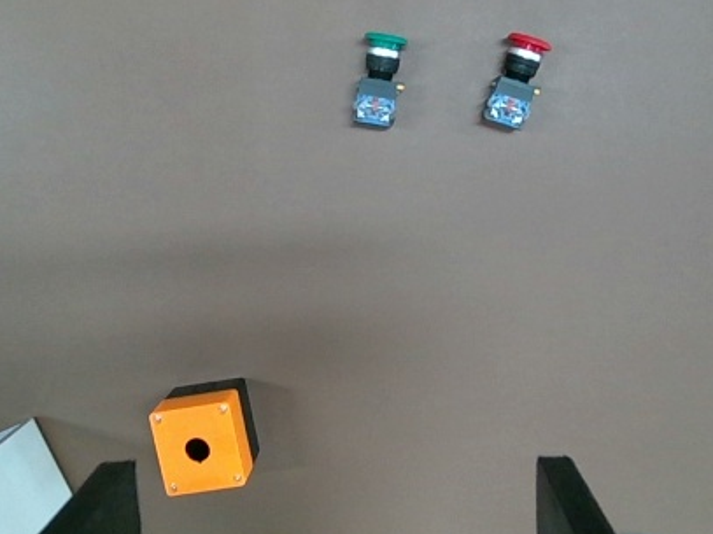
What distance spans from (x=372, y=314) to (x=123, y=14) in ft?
1.147

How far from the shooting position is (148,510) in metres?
0.685

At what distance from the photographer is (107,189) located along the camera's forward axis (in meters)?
0.627

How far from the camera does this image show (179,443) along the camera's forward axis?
602 millimetres

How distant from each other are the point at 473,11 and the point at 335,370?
0.349m

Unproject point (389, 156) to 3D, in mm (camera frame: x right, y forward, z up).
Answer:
(30, 603, 99)

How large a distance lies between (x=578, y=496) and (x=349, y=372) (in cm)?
52.0

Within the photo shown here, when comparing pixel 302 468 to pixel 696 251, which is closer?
pixel 696 251

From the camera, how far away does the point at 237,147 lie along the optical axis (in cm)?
61.1

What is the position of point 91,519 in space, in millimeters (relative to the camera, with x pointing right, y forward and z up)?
(-49, 130, -47)

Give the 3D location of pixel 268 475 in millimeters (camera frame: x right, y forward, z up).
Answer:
(-84, 671, -200)

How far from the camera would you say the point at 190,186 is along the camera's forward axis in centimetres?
62.1

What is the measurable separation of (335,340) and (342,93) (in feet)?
0.743

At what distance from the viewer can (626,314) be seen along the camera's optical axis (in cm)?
61.7

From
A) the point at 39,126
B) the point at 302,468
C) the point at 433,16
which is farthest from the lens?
the point at 302,468

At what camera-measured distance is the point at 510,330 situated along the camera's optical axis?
0.627m

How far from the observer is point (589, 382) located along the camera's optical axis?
0.631 meters

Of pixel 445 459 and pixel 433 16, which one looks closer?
pixel 433 16

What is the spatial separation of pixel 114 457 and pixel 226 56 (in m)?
0.398

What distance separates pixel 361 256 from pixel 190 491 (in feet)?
0.837

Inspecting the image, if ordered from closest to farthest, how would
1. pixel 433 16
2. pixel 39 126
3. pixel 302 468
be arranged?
pixel 433 16
pixel 39 126
pixel 302 468

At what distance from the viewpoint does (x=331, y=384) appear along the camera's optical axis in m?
0.648
